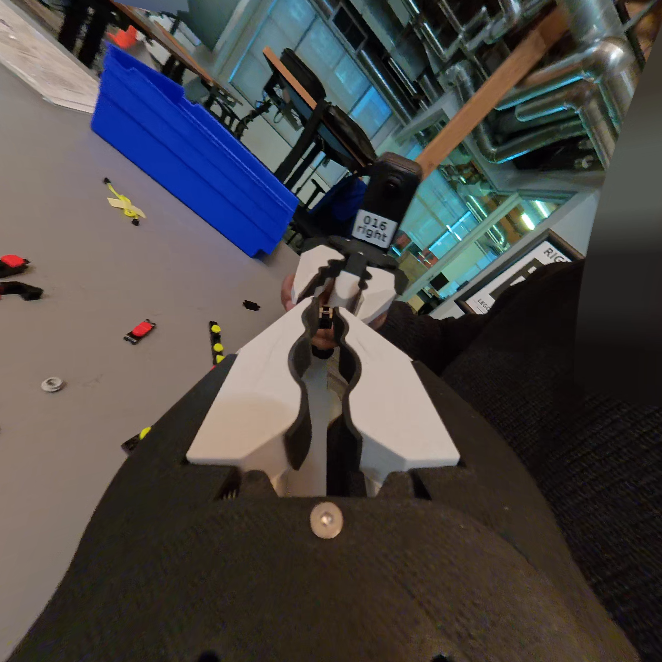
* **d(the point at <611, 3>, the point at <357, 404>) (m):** 3.202
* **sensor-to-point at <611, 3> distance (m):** 1.750
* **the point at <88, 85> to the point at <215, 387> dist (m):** 0.692
